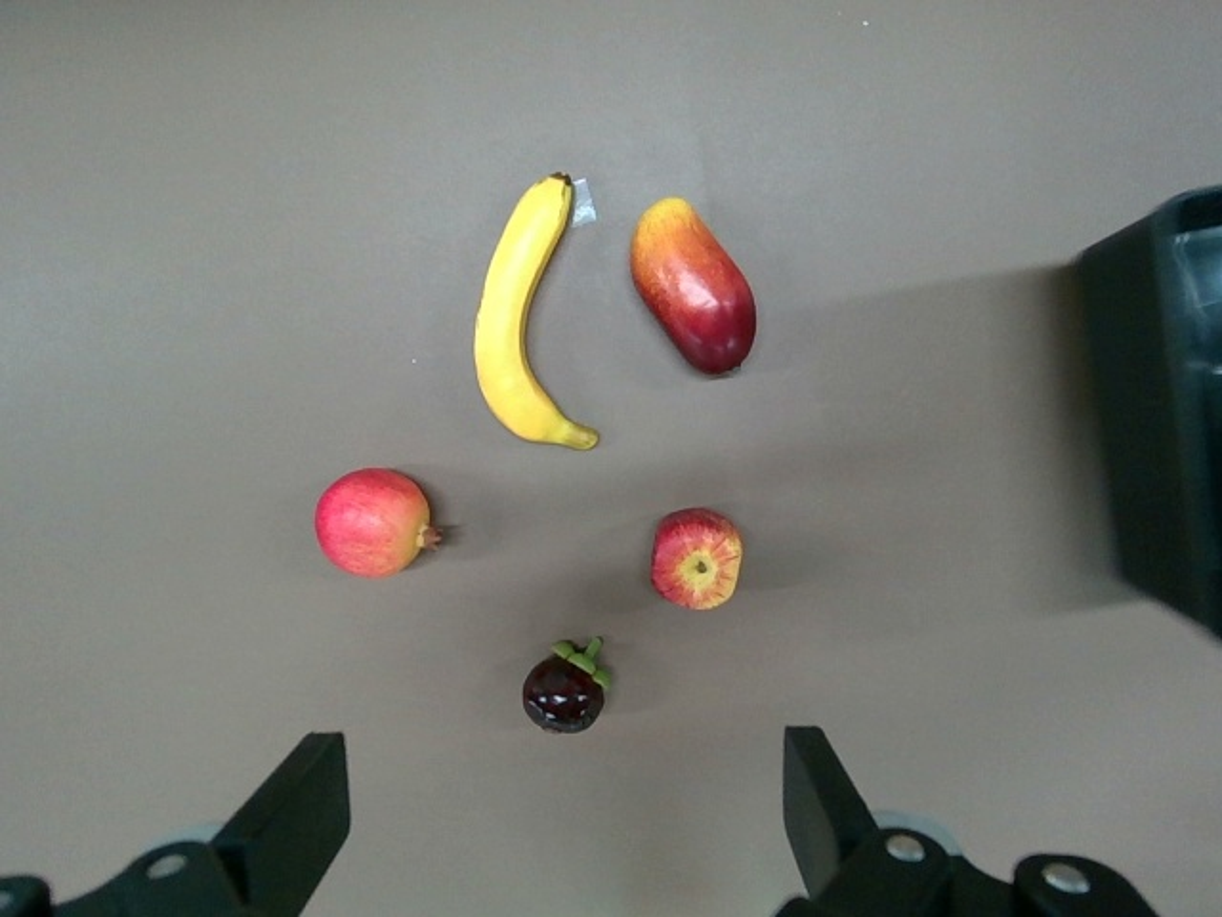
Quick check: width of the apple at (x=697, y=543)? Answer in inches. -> The apple at (x=697, y=543): about 2.3 in.
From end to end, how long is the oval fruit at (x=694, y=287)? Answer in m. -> around 0.117 m
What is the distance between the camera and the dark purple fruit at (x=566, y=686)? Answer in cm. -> Approximately 54.0 cm.
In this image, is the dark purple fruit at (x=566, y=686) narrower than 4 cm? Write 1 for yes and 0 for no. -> 0
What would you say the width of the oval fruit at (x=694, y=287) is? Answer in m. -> Close to 0.062 m.
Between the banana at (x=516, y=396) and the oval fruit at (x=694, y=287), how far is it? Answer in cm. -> Best guess: 14.1 cm.
